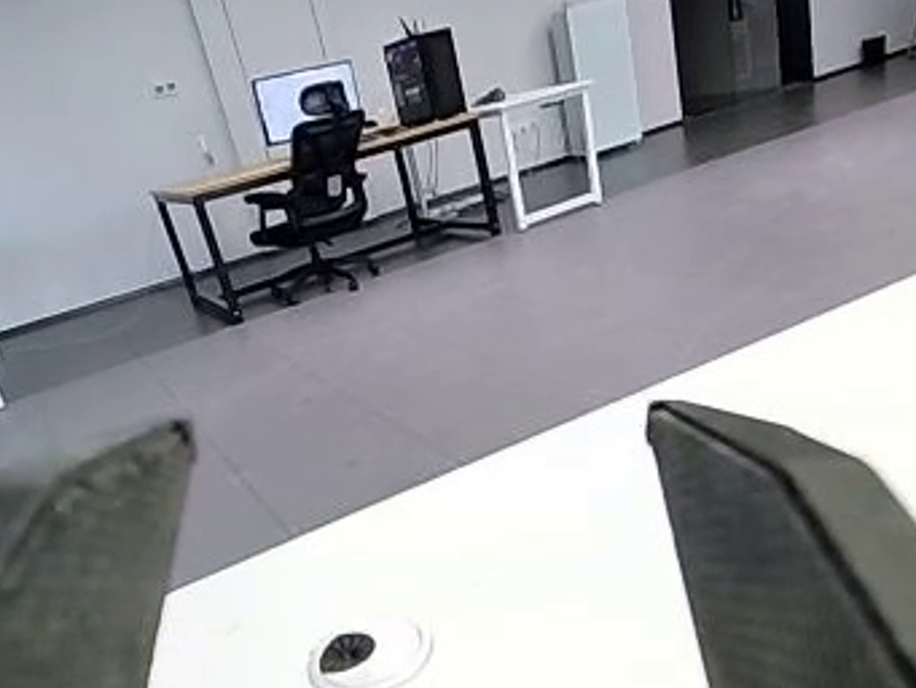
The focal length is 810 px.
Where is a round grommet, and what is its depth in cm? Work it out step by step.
Position in the image: (363, 662)
Edges: (311, 673), (431, 647)
Span in the image = sqrt((431 - 311)^2 + (673 - 647)^2) = 123 px
Real span ≈ 6.0 cm
Depth = focal length * real span / span in the image = 810 * 6.0 / 123 = 39.5 cm
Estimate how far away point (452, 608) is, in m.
0.416
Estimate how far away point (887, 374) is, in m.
0.532
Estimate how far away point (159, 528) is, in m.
0.090
